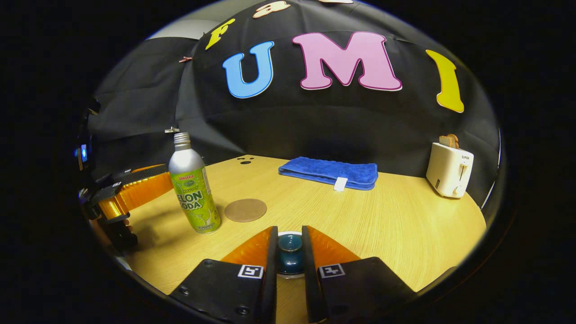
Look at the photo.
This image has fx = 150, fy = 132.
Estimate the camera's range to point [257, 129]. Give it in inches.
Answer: Approximately 28.7 inches
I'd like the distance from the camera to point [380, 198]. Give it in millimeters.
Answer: Approximately 326 millimeters
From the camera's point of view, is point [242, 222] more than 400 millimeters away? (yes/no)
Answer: No
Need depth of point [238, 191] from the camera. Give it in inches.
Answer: Approximately 16.6 inches
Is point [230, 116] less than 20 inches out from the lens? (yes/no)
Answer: No
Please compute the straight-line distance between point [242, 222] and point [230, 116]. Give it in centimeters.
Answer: Approximately 74.5 centimeters
